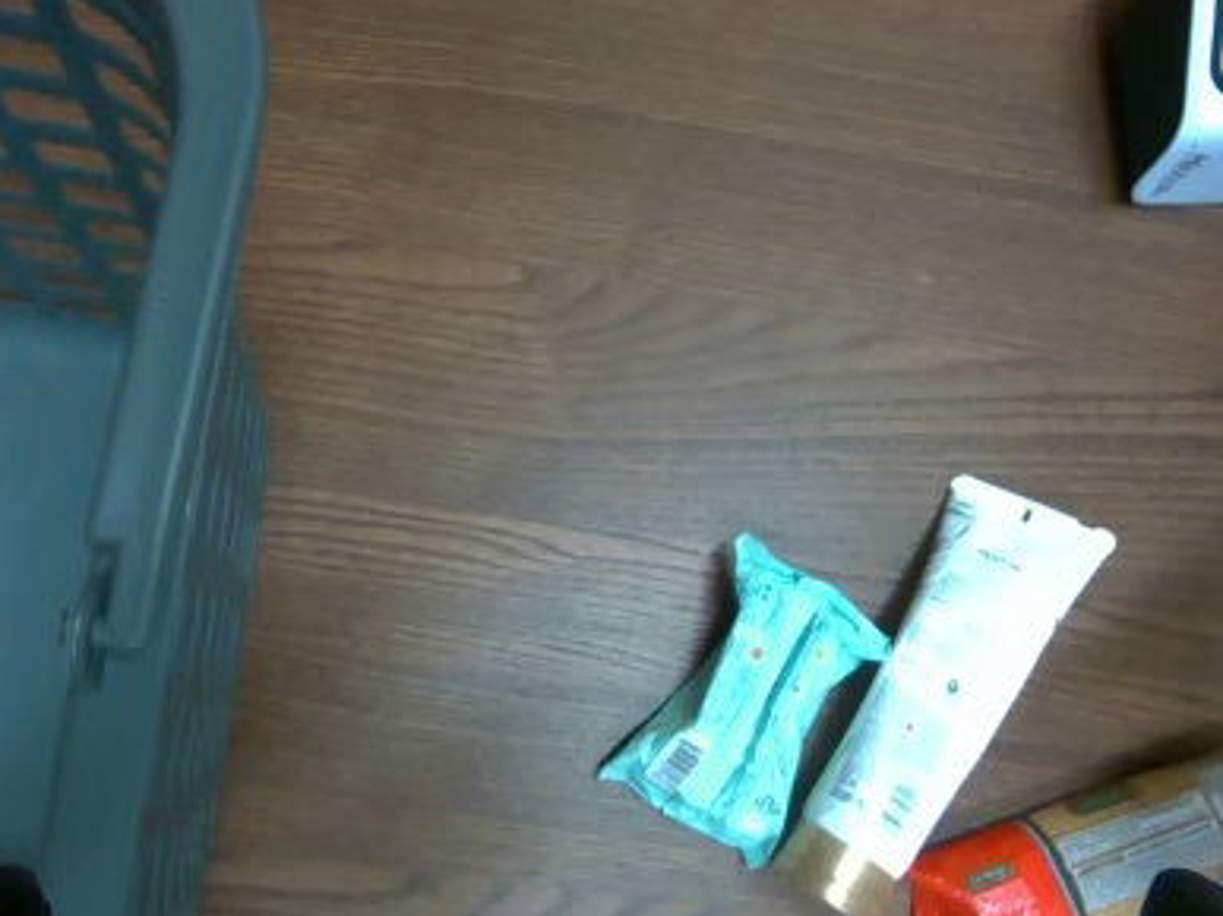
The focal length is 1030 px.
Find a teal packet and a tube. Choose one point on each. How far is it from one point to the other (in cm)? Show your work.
Teal packet: pixel (709, 759), depth: about 44.3 cm
Tube: pixel (1019, 557), depth: about 46.3 cm
Difference across the image: about 16.7 cm
Depth difference = 46.3 - 44.3 = 2.0 cm
Distance = sqrt(difference across the image^2 + depth difference^2) = sqrt(16.7^2 + 2.0^2) = 16.8 cm
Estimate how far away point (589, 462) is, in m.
0.484
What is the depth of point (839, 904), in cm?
42.7
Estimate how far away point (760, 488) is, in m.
0.490
